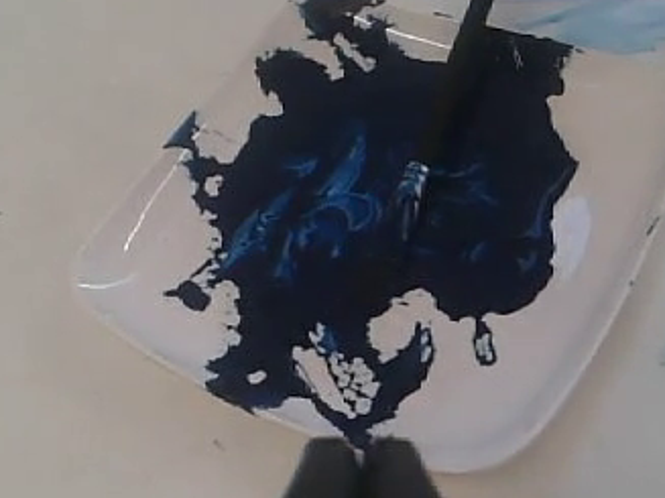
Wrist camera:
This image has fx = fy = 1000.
Check whether the camera can see a plate. Answer in JSON. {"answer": true}
Give a pixel on a brush, and its distance along the optical axis in cm. Answer in JSON. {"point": [450, 86], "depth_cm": 50.7}
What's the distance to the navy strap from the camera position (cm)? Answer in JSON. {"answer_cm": null}
